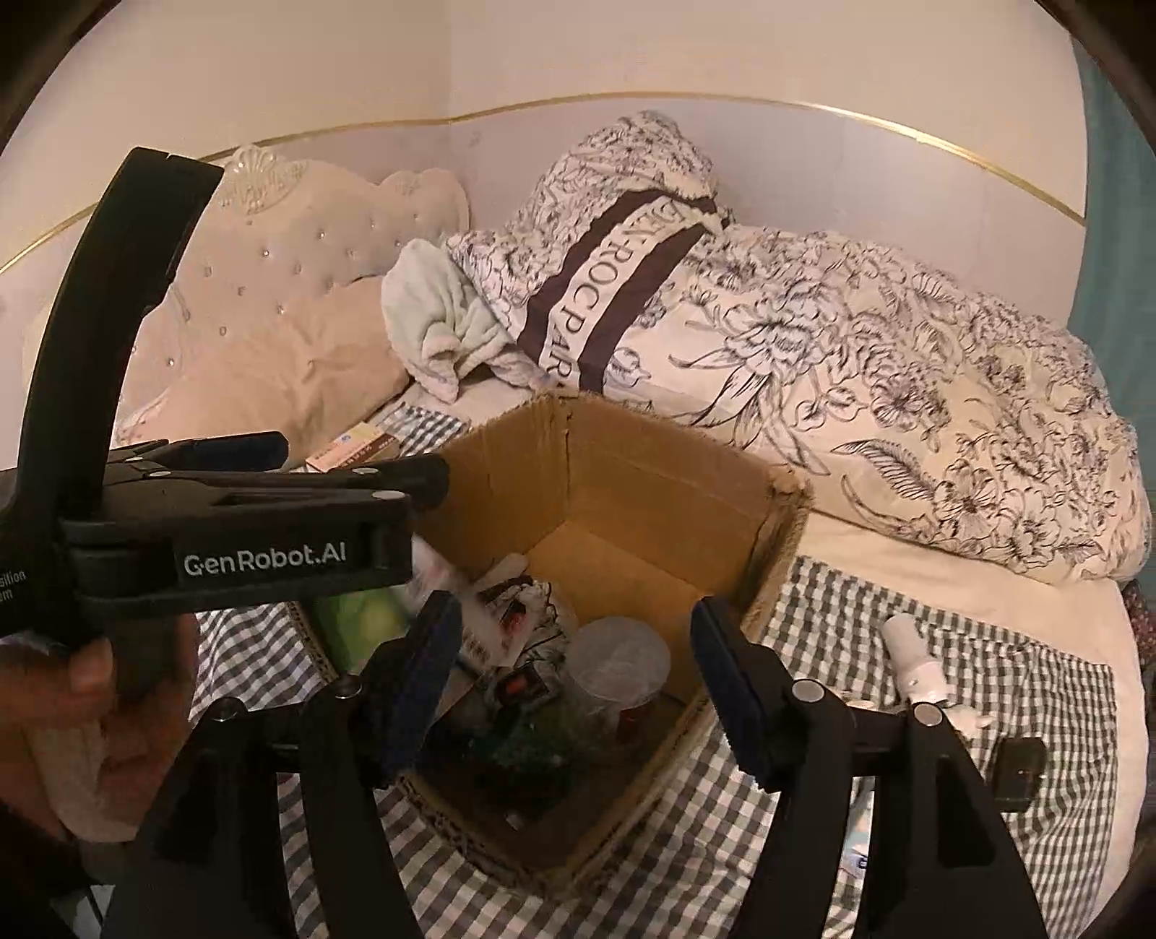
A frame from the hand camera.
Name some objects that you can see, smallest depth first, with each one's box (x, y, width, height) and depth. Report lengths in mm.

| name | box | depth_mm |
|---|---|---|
| green package | [311, 587, 98, 86] | 197 |
| clear plastic cup | [563, 616, 107, 132] | 235 |
| white bottle | [880, 613, 70, 91] | 259 |
| floral duvet | [448, 113, 703, 469] | 381 |
| cardboard box | [400, 392, 410, 504] | 384 |
| beige pillow | [115, 277, 295, 187] | 537 |
| checkered cloth | [369, 404, 99, 52] | 581 |
| light green towel | [381, 239, 169, 164] | 632 |

